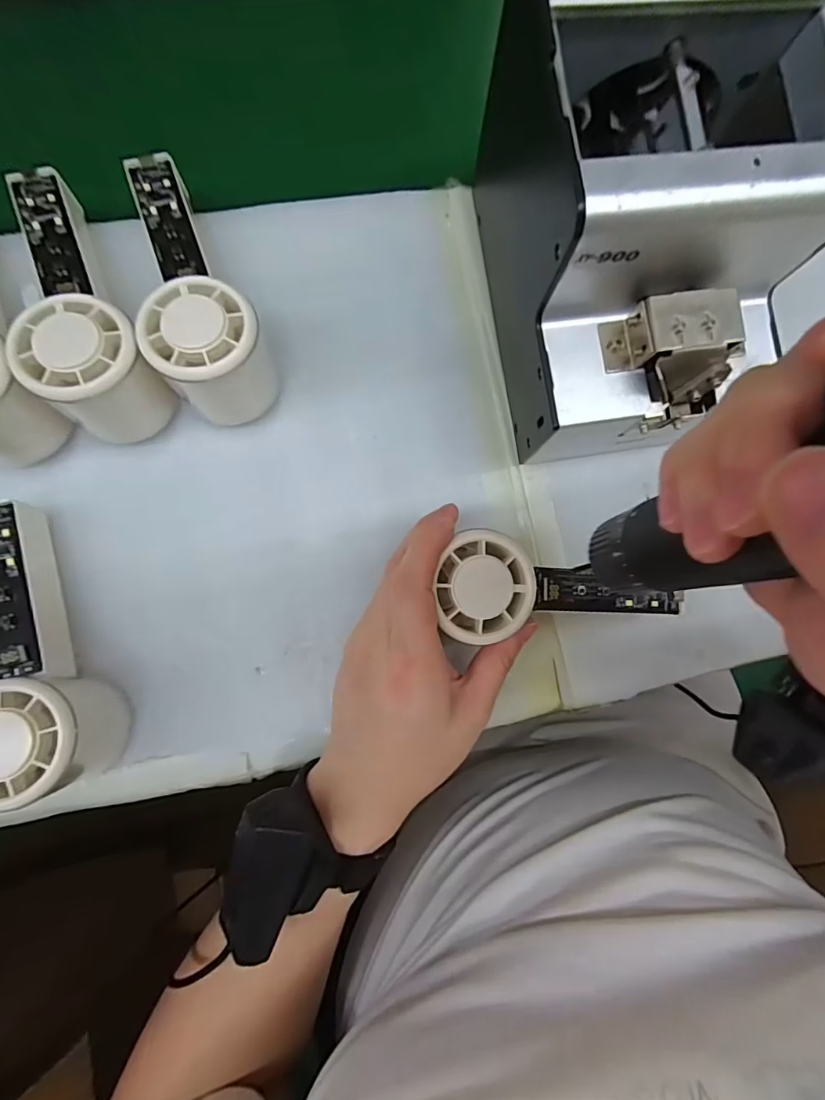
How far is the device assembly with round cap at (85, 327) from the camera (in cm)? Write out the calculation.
Endpoints: (6, 174), (142, 442)
Actual size ≈ 16.8 cm
Size in the image = √((142 − 6)² + (442 − 174)²) = 301 px
Focal length ≈ 500 px
Depth = focal length × actual size / size in the image = 500 × 16.8 / 301 = 27.9 cm
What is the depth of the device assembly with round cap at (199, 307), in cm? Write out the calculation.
Endpoints: (124, 161), (262, 417)
Actual size ≈ 15.8 cm
Size in the image = √((262 − 124)² + (417 − 161)²) = 291 px
Depth = focal length × actual size / size in the image = 500 × 15.8 / 291 = 27.1 cm
